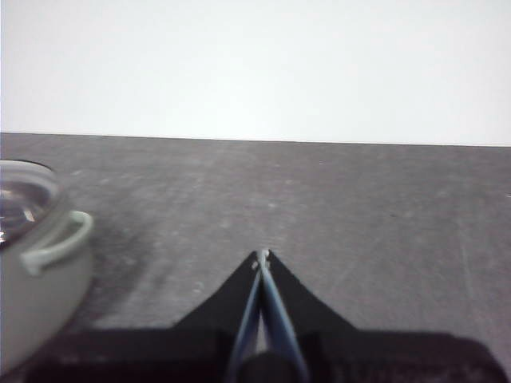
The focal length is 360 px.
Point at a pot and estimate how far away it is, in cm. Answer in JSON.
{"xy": [45, 253], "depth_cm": 31.0}
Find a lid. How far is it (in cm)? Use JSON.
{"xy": [29, 187], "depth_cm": 42.2}
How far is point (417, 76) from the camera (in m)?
0.711
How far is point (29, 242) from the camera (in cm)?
31.2
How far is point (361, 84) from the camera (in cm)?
73.9
